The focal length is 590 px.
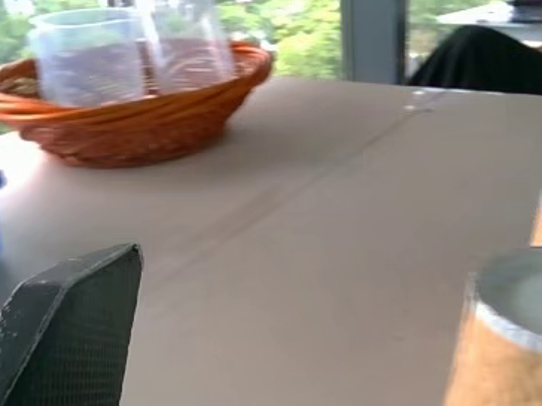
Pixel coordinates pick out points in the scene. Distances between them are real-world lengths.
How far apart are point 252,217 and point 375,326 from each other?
0.159 m

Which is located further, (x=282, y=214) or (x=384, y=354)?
(x=282, y=214)

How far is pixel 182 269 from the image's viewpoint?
371 mm

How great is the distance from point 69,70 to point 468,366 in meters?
0.455

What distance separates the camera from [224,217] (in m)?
0.436

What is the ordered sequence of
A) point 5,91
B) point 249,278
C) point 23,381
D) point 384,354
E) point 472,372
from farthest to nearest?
1. point 5,91
2. point 249,278
3. point 384,354
4. point 472,372
5. point 23,381

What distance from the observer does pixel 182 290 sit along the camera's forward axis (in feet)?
1.144

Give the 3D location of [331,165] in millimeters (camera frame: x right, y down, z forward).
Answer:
(52, -32, 510)

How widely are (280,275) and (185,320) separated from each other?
6.5cm

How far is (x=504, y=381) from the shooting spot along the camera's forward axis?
153mm

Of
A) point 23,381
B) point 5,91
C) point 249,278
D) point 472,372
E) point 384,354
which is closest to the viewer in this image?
point 23,381

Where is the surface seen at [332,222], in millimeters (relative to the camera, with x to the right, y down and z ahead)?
(43, 14, 409)

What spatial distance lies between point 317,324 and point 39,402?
248 millimetres

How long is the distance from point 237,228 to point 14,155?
32.7 cm

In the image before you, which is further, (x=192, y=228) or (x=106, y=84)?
(x=106, y=84)

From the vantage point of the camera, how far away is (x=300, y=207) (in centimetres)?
43.8

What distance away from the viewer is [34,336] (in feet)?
0.218

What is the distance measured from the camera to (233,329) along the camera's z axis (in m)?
0.308

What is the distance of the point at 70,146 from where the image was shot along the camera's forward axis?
0.476 metres

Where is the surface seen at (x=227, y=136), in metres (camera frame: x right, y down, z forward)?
(-0.045, -0.069, 0.613)

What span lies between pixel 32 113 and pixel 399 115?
36.5 centimetres

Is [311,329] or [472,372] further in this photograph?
[311,329]

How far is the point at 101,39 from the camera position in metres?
0.531
